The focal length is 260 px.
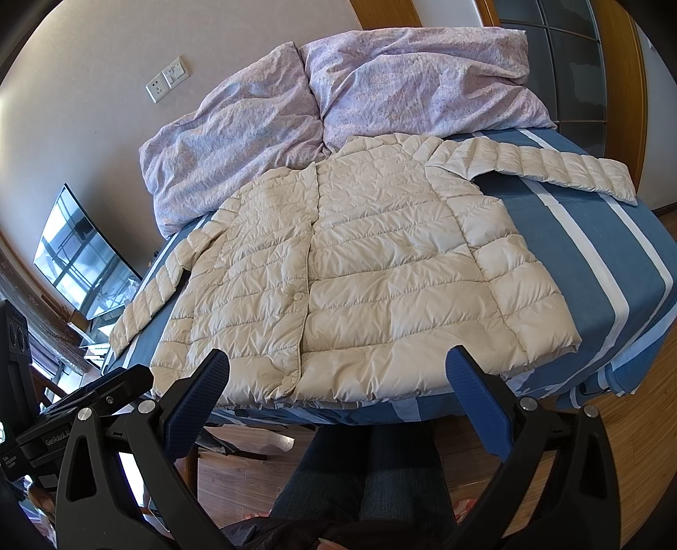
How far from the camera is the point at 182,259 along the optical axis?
1.550ft

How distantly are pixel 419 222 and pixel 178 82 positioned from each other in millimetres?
863

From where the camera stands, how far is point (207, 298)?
0.363 metres

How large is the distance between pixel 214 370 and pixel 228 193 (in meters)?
0.676

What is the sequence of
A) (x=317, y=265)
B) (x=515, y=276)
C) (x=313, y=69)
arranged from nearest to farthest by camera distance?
(x=515, y=276), (x=317, y=265), (x=313, y=69)

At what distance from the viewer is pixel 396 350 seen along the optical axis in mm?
205

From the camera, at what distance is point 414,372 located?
180 millimetres

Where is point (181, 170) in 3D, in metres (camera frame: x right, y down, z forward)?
(-0.477, -0.320, 0.645)

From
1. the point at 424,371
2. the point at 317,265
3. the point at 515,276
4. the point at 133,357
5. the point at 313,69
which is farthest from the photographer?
the point at 313,69

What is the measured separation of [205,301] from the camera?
361mm

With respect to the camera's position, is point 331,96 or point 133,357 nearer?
point 133,357

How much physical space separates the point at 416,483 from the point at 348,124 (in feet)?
2.430

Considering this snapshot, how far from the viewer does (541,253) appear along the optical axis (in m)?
0.238

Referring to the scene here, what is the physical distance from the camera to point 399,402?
22.1cm

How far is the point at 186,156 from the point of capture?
0.625m

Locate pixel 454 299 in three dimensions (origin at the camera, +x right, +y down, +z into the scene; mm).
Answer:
(105, 22, 217)

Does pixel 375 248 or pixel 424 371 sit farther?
pixel 375 248

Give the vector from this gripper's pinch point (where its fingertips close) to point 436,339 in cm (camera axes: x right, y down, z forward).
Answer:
(7.9, 1.6, 6.6)

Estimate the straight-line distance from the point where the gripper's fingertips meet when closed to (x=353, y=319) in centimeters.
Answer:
11.7

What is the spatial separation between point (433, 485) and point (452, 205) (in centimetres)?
41.0

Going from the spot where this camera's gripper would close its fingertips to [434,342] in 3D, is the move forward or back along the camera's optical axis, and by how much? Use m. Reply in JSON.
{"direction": "forward", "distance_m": 0.065}

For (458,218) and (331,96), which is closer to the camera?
(458,218)

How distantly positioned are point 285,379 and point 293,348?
31 millimetres

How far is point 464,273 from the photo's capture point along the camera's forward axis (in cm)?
23.8

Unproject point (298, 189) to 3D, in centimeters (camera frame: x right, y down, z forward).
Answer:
(-8.1, -18.0, 52.3)

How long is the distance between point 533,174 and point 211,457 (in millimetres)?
1491

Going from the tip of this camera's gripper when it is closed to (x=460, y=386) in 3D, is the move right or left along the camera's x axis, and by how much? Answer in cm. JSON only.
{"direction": "right", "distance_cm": 5.0}
